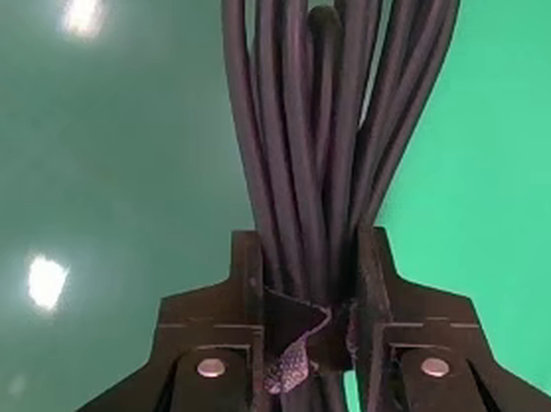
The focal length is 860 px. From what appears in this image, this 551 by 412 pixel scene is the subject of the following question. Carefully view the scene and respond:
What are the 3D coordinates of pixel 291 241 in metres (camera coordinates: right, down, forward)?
(0.003, 0.007, 0.160)

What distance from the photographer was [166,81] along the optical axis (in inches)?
21.57

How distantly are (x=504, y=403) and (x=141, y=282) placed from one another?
505 mm

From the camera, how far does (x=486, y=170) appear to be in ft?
1.34

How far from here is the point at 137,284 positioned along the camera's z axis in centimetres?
60.8

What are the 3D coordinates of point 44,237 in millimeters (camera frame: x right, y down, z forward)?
(-183, 25, 678)

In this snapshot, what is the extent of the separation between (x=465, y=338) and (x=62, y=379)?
0.61 metres

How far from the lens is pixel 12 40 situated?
2.152 ft

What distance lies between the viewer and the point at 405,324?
135 millimetres

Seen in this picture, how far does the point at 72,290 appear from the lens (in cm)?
66.5

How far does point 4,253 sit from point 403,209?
16.13 inches

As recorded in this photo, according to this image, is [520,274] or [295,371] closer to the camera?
[295,371]

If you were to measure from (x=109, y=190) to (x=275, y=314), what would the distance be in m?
0.47

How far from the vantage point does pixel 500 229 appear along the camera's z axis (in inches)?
16.09

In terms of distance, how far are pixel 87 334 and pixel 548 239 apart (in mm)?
388

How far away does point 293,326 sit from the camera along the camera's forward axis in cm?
15.6

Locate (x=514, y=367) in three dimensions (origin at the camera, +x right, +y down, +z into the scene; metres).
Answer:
(0.116, 0.079, 0.416)

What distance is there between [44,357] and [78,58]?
26.1 cm

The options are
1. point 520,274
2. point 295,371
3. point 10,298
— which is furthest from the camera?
point 10,298

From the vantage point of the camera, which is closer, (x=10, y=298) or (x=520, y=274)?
(x=520, y=274)

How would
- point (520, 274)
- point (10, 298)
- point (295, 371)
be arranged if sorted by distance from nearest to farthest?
point (295, 371) → point (520, 274) → point (10, 298)

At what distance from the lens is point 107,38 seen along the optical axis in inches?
22.85
